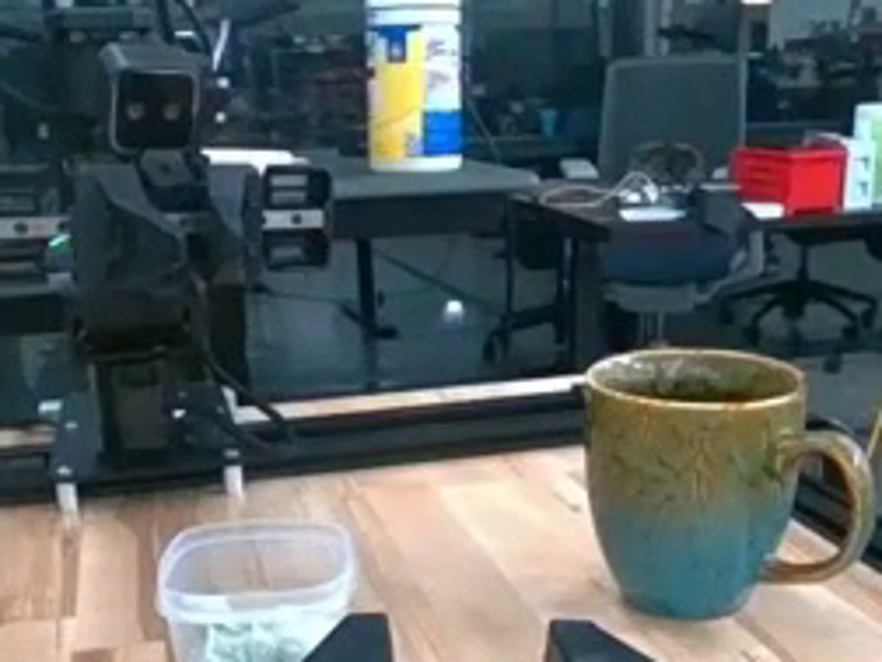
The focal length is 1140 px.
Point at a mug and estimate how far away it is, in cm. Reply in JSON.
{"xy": [694, 411], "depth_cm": 48.9}
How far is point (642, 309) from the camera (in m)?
2.80
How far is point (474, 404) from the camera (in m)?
0.84
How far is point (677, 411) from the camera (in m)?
0.49
